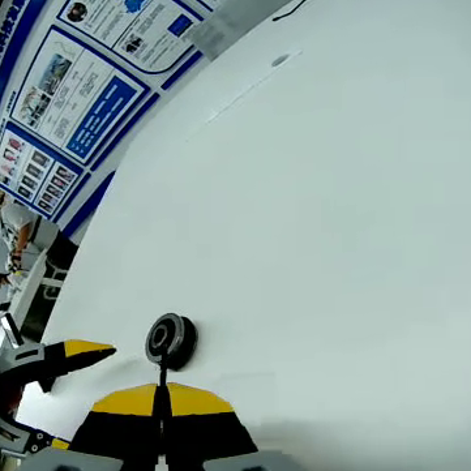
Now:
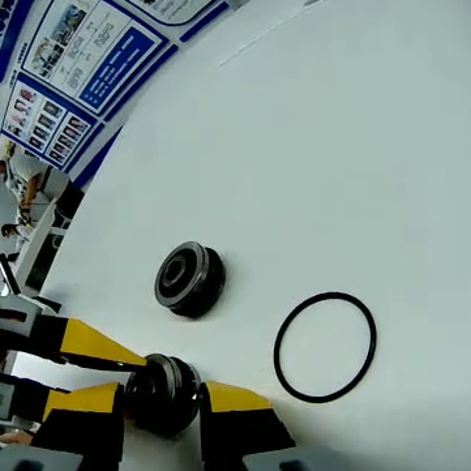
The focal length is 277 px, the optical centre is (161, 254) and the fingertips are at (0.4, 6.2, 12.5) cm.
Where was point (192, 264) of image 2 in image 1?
[172, 331]
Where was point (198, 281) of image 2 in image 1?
[177, 343]
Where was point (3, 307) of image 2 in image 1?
[18, 354]
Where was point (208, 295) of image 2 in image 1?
[185, 352]
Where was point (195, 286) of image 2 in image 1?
[174, 347]
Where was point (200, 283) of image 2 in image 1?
[178, 345]
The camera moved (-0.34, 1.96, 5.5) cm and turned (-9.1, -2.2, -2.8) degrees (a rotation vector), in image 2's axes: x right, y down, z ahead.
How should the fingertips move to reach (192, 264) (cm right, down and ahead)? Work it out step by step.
Match in image 1: (172, 331)
Lens distortion: too large to triangulate
Depth by eye ≈ 15.3 cm
Right of the camera = (x - centre x) * depth / focal length = (192 - 161) * 15.3 / 277 = 1.7 cm
Down from the camera = (y - centre y) * depth / focal length = (264 - 254) * 15.3 / 277 = 0.6 cm
From the fingertips = (right, down, depth) - fingertips = (1.7, 0.6, 15.3) - (0.4, 6.2, 12.5) = (1.3, -5.6, 2.8) cm
Is that point where the fingertips would close? no
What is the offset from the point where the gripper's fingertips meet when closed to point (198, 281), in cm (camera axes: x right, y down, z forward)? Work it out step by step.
Match in image 1: (177, 343)
Lens distortion: too large to triangulate
Depth by eye ≈ 14.3 cm
Right of the camera = (x - centre x) * depth / focal length = (198 - 161) * 14.3 / 277 = 1.9 cm
Down from the camera = (y - centre y) * depth / focal length = (281 - 254) * 14.3 / 277 = 1.4 cm
From the fingertips = (right, down, depth) - fingertips = (1.9, 1.4, 14.3) - (0.4, 6.2, 12.5) = (1.5, -4.8, 1.8) cm
Is that point where the fingertips would close? no
